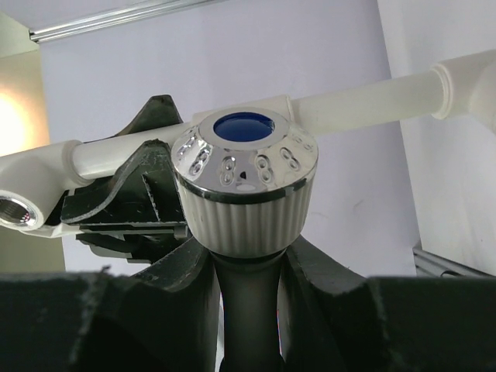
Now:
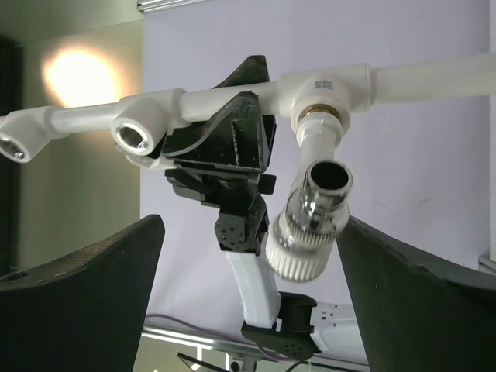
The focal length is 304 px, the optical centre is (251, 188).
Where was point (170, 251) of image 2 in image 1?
hidden
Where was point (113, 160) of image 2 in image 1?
hidden
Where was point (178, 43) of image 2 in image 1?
[84, 73]
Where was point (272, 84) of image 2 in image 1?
[184, 126]
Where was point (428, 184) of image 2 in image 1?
[358, 187]
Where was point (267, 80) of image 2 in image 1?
[178, 121]
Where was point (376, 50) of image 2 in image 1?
[290, 66]
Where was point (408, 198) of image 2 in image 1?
[342, 204]
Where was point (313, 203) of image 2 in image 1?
moved
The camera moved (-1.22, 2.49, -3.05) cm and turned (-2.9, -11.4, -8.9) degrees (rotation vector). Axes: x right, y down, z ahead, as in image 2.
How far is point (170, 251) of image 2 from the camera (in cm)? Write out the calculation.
In image 1: hidden, so can't triangulate
Depth by eye ~ 90.0 cm
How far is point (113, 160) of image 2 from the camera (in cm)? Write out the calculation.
In image 1: hidden, so can't triangulate
Depth by eye ~ 132.9 cm
